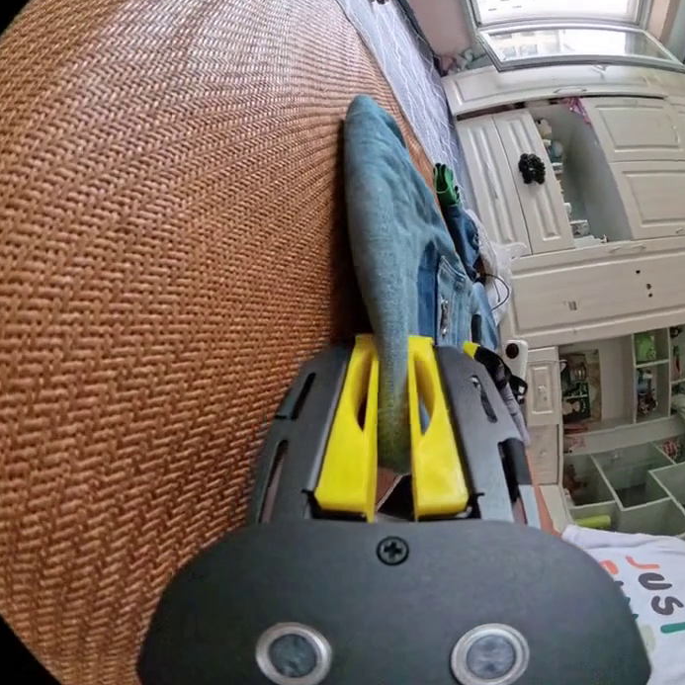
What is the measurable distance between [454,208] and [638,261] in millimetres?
2090

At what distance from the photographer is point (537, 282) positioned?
6.471ft

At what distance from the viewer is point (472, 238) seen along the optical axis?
1.36m

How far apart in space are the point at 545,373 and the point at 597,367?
1.42 m

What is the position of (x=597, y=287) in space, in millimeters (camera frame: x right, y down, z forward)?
(2162, -481, 1690)

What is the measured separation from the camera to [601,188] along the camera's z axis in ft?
5.64

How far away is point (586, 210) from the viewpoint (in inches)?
82.91

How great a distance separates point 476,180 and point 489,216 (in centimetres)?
41.8

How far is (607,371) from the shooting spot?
2.40 m

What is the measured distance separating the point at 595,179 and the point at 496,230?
1.42 meters

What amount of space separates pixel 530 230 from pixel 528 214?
6.25 inches

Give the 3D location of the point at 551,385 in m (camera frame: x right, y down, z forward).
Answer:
(1.816, 0.402, 1.976)

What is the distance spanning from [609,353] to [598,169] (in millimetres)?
2207

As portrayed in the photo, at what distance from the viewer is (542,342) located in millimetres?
1984

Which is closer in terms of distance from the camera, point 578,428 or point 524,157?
point 524,157

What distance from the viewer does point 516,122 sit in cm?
191.4

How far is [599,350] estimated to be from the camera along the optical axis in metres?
2.44

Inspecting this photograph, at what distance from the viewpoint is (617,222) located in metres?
1.63

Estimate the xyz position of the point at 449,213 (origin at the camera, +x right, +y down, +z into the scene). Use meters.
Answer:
(0.469, -0.595, 1.119)
